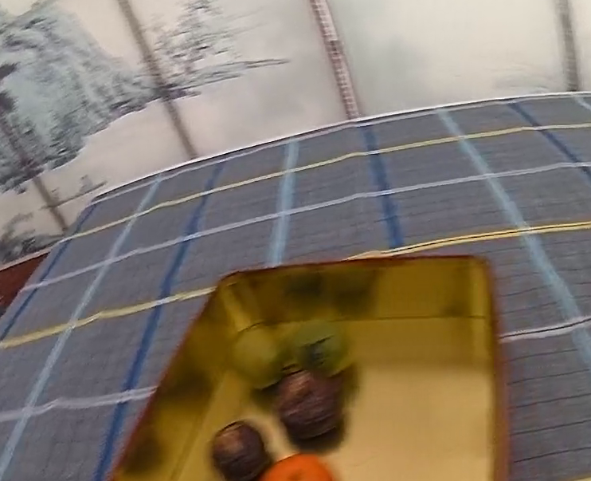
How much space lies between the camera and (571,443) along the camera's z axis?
205mm

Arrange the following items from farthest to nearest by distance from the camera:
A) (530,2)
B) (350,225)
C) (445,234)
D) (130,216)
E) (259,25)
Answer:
(259,25) → (530,2) → (130,216) → (350,225) → (445,234)

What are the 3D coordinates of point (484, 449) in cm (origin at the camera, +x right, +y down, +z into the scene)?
(9.9, 9.9, 21.8)

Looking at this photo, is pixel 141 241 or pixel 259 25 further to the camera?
pixel 259 25

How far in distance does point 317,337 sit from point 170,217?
35.2cm

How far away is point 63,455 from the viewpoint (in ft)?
0.95

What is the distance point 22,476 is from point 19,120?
126.4 centimetres

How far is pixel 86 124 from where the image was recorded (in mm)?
1269

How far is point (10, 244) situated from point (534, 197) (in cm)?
161.3

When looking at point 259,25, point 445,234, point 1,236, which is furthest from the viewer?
point 1,236

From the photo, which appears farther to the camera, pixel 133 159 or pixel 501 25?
pixel 133 159

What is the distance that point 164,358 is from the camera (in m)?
0.35

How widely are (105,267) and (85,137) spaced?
0.92 metres

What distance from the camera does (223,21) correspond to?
1.02 meters

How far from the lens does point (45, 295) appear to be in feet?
1.67

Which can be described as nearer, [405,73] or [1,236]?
[405,73]

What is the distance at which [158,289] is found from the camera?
437mm

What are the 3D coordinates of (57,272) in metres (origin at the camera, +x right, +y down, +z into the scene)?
(-0.291, 0.029, 0.554)

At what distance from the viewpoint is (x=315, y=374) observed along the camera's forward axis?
262mm

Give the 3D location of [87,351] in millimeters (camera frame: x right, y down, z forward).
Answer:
(-179, 91, 387)

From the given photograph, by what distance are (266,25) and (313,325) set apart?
874 millimetres

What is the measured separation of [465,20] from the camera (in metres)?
0.88

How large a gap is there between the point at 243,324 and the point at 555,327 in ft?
0.69
